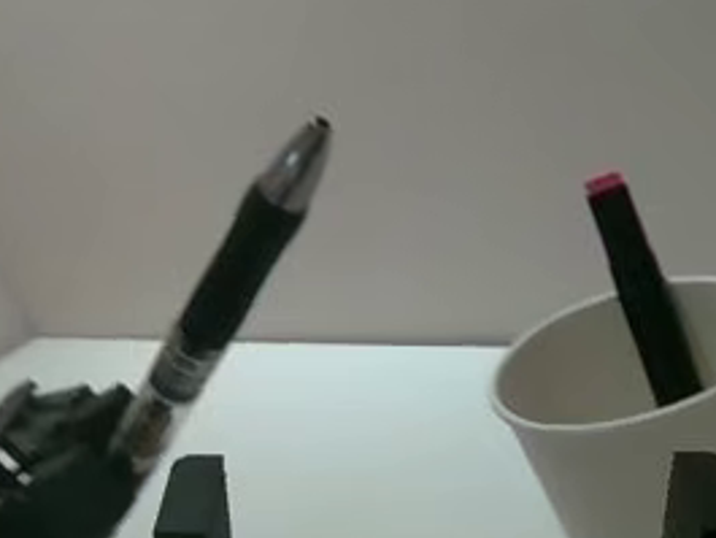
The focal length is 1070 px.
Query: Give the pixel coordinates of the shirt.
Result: I don't see the shirt anywhere in the frame.
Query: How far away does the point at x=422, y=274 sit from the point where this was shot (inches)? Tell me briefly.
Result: Along the camera's viewing axis, the point at x=422, y=274 is 25.6 inches out.
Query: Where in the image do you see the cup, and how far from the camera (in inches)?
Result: x=590, y=474, 11.4 inches
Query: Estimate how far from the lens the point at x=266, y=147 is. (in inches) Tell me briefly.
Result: The point at x=266, y=147 has a depth from the camera of 27.1 inches.
